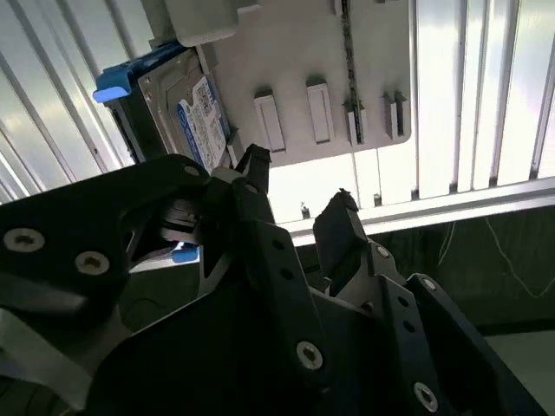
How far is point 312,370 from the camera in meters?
0.061

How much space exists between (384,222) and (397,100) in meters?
0.144

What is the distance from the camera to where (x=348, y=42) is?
11.00 inches

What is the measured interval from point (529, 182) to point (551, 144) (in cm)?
4.2

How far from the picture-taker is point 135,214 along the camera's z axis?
3.25 inches

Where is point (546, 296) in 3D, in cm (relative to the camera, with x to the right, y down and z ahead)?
(121.3, 40.5, 152.3)

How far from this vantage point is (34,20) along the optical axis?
0.285m

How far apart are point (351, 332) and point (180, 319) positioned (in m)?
0.040

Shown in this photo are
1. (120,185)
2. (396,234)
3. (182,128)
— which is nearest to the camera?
(120,185)

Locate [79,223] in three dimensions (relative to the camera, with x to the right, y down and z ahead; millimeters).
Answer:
(-40, 3, 69)

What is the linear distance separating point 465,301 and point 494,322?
23.2 centimetres

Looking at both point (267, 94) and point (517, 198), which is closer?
point (267, 94)

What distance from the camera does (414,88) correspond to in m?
0.306

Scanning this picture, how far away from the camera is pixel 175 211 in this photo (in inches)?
4.00

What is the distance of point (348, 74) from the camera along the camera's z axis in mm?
293

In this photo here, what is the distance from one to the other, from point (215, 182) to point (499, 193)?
1.169 ft

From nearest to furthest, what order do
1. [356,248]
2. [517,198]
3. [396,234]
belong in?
[356,248]
[517,198]
[396,234]

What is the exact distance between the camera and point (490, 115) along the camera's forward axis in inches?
12.45

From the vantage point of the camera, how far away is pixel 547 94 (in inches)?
11.99

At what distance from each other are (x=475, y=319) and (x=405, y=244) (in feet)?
2.022

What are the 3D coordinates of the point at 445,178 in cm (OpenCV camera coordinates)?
(17.4, -2.9, 35.2)

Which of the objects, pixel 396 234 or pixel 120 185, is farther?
pixel 396 234

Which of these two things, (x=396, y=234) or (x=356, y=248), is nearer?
(x=356, y=248)
